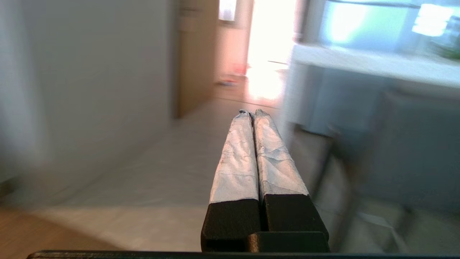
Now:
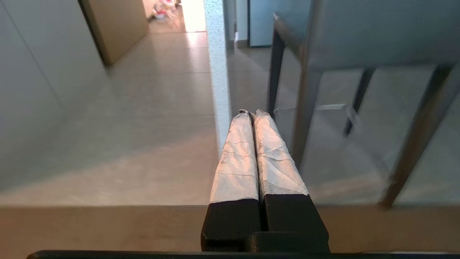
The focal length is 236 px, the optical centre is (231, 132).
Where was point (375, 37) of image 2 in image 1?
[423, 183]
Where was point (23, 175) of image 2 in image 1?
[82, 198]
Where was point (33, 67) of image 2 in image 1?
[123, 112]
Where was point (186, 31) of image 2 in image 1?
[248, 102]
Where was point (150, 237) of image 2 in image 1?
out of view
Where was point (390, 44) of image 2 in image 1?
[438, 192]
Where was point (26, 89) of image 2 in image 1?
[111, 128]
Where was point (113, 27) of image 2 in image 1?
[189, 88]
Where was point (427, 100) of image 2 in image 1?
out of view
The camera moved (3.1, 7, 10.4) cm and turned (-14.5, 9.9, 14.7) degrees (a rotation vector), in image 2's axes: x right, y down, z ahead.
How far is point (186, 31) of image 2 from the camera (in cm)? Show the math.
Match in image 1: (248, 102)
Lens distortion: small
Without the rotation = (248, 102) rotated by (14.5, -9.9, -14.7) degrees = (190, 40)
Disparity in y = 40 - 31 = 9 px, too small to triangulate
Depth ≈ 284.7 cm
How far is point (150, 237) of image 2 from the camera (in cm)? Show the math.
Match in image 1: out of view, so can't triangulate
Depth ≈ 80.9 cm
